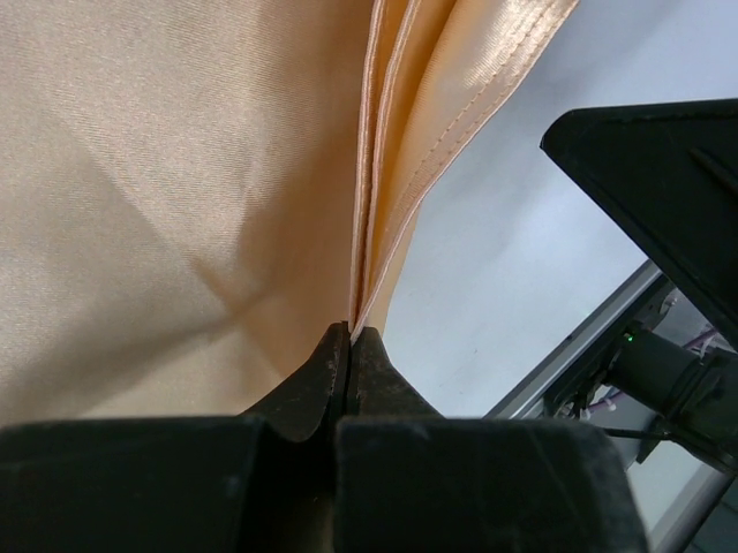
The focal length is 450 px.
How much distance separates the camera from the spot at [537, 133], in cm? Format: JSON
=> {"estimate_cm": 21.4}
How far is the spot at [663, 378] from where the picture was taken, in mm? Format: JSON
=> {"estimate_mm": 379}
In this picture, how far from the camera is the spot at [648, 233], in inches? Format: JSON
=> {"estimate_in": 4.5}
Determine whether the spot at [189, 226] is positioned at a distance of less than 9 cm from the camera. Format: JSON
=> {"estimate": false}
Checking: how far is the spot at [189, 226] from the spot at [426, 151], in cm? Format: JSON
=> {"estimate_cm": 7.0}
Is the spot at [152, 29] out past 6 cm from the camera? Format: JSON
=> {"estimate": true}
